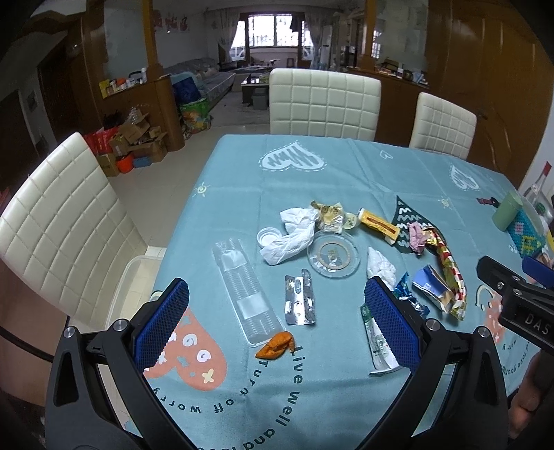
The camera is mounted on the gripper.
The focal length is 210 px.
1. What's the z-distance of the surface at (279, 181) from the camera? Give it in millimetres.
~460 millimetres
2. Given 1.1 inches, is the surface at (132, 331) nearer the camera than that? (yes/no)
no
